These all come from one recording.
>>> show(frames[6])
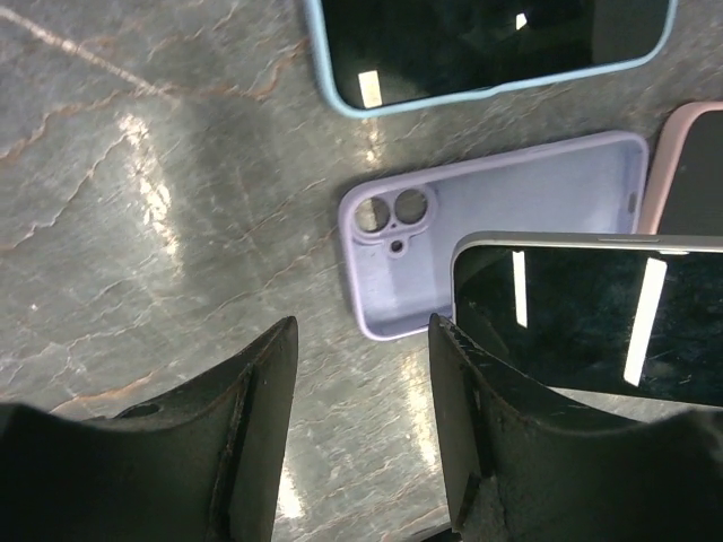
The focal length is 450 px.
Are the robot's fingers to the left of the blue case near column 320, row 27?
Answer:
No.
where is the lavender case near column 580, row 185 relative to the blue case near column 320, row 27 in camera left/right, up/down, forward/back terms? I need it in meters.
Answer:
right: 0.120, down: 0.040, forward: 0.067
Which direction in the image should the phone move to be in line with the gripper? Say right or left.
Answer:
left
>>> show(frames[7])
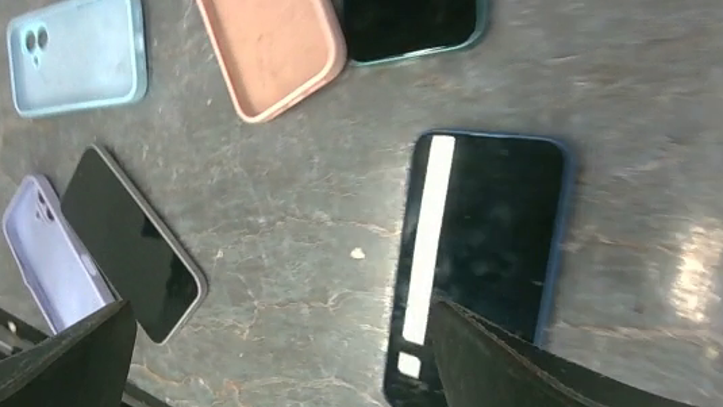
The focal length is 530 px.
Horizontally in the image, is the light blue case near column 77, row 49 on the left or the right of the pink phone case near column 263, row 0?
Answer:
left
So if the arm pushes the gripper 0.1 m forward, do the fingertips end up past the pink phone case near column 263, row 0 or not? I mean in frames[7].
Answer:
No.
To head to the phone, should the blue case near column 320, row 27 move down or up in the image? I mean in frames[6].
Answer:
down
